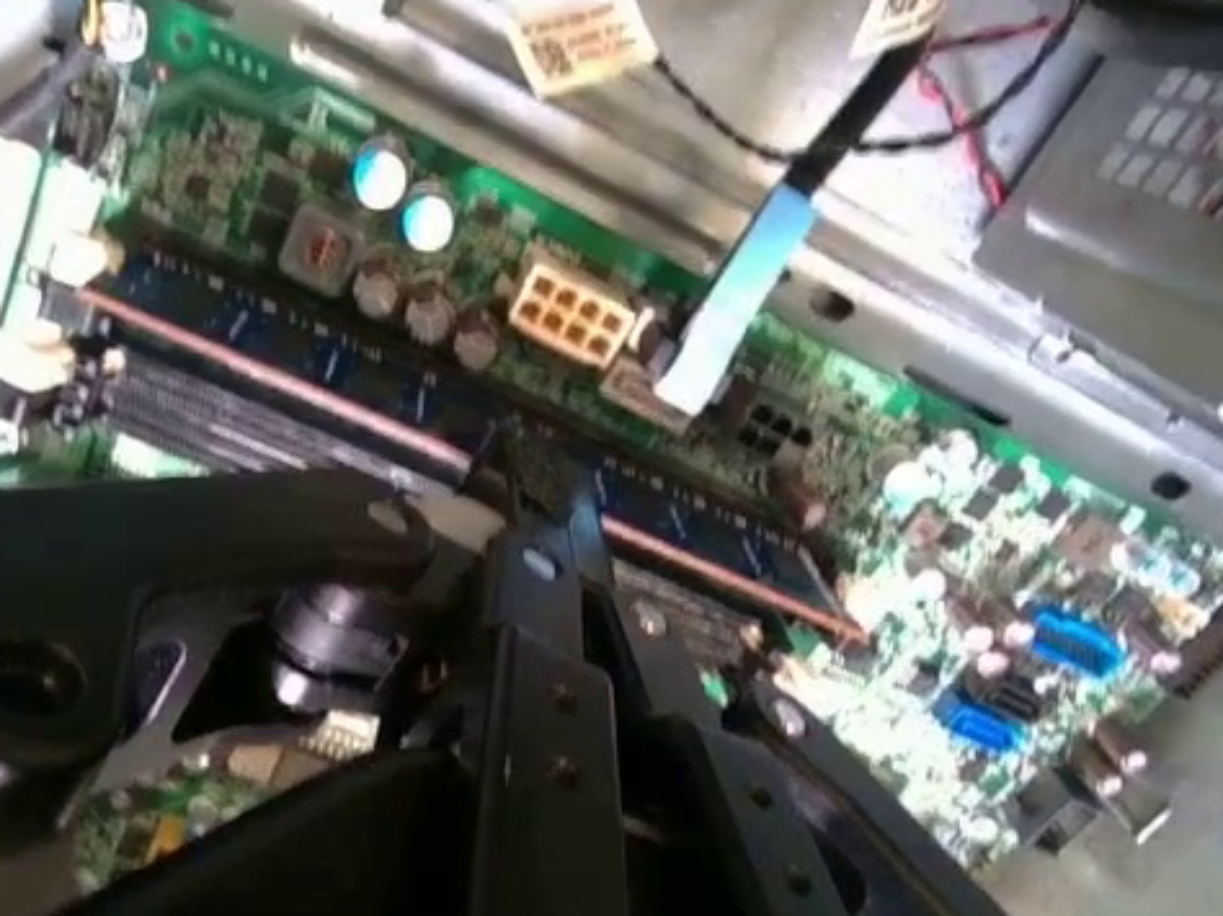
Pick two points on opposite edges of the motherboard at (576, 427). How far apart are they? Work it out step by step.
Physical span ≈ 24.3 cm
Edge pixels: (28, 217), (1211, 671)
Span in pixels = sqrt((1211 - 28)^2 + (671 - 217)^2) = 1267 px
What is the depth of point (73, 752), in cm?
6.6
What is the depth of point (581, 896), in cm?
7.0
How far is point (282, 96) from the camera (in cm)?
15.7
